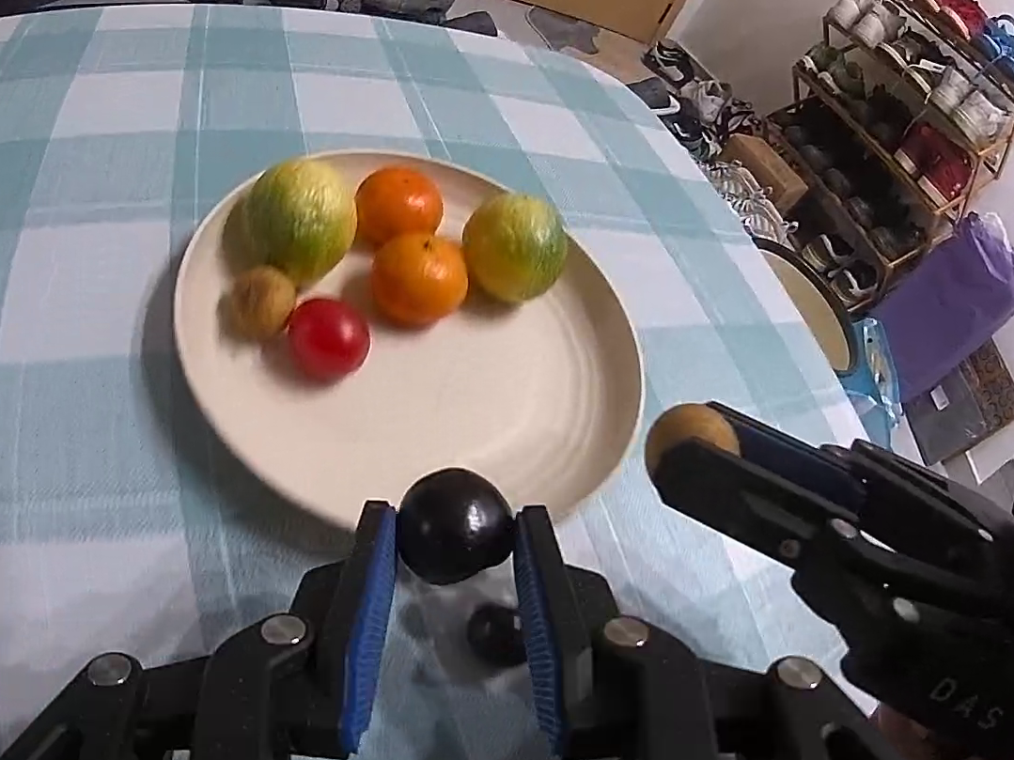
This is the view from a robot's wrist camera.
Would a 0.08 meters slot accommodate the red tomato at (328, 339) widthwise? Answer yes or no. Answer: yes
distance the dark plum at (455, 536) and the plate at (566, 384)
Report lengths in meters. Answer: around 0.176 meters
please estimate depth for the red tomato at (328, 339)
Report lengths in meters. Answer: around 0.229 meters
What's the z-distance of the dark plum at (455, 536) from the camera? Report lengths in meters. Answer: around 0.126 meters
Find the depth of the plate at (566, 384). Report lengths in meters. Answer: around 0.290 meters
